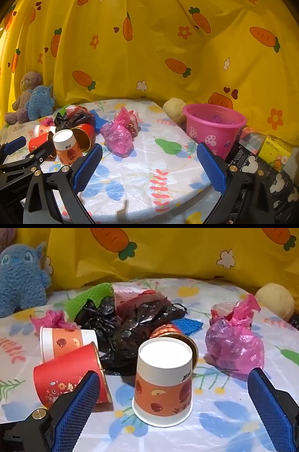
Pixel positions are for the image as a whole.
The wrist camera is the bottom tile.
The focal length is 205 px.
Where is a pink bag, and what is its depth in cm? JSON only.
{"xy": [233, 345], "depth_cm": 27.0}
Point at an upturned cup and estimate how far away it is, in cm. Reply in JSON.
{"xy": [162, 380], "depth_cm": 18.3}
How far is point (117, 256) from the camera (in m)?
0.596
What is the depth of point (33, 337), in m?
0.333
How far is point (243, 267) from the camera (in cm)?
61.0
